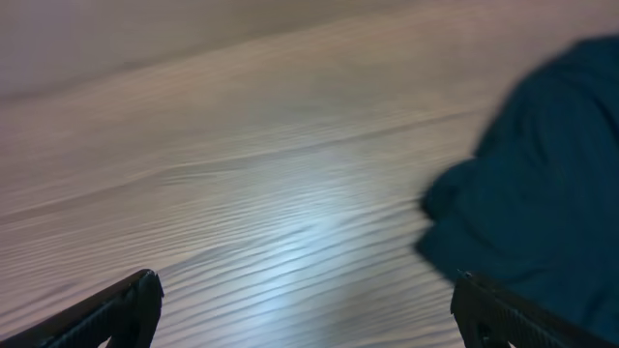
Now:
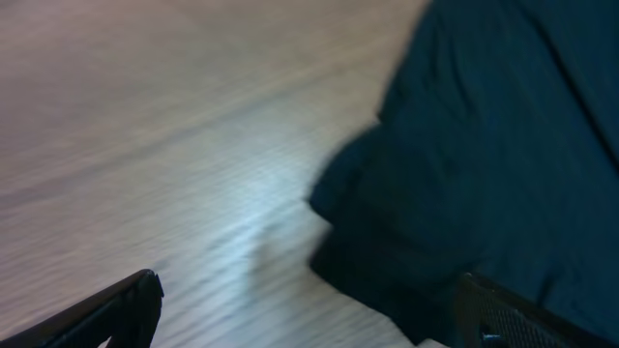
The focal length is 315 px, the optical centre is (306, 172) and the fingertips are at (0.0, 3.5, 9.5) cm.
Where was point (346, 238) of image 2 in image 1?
[444, 233]
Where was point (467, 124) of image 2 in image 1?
[541, 169]
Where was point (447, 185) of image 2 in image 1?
[522, 209]
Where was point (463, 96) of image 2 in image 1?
[539, 149]
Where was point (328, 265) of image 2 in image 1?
[431, 249]
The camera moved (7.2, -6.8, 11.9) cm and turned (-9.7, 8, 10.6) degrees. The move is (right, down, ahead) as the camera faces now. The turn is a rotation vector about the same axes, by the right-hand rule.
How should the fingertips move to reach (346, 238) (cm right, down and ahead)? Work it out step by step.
In image 1: (444, 233)
Lens distortion: small
Without the rotation = (444, 233) rotated by (9.7, -8, -10.6) degrees = (397, 157)
Parallax in y = 157 - 238 = -81 px
Pixels from centre = 157 - 172 = -15 px
Depth = (focal length * move down - pixels from centre * move ahead) / parallax = (315 * (-6.8) - (-15) * 11.9) / (-81) = (-2142 - (-178.5)) / (-81) = -1963.5 / (-81) = 24.2 cm
Right of the camera = (x - centre x) * depth / focal length = (346 - 306) * 24.2 / 315 = 3.1 cm
Down from the camera = (y - centre y) * depth / focal length = (238 - 172) * 24.2 / 315 = 5.1 cm
Offset = (right, down, depth) - fingertips = (3.1, 5.1, 24.2) - (0.0, 3.5, 9.5) = (3.1, 1.6, 14.7) cm
Is that point where the fingertips would close? no
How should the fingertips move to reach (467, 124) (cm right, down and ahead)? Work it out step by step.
In image 1: (541, 169)
Lens distortion: small
Without the rotation = (541, 169) rotated by (9.7, -8, -10.6) degrees = (475, 81)
Parallax in y = 81 - 124 = -43 px
Pixels from centre = 81 - 172 = -91 px
Depth = (focal length * move down - pixels from centre * move ahead) / parallax = (315 * (-6.8) - (-91) * 11.9) / (-43) = (-2142 - (-1082.9)) / (-43) = -1059.1 / (-43) = 24.6 cm
Right of the camera = (x - centre x) * depth / focal length = (467 - 306) * 24.6 / 315 = 12.6 cm
Down from the camera = (y - centre y) * depth / focal length = (124 - 172) * 24.6 / 315 = -3.7 cm
Offset = (right, down, depth) - fingertips = (12.6, -3.7, 24.6) - (0.0, 3.5, 9.5) = (12.6, -7.2, 15.1) cm
Is that point where the fingertips would close? no
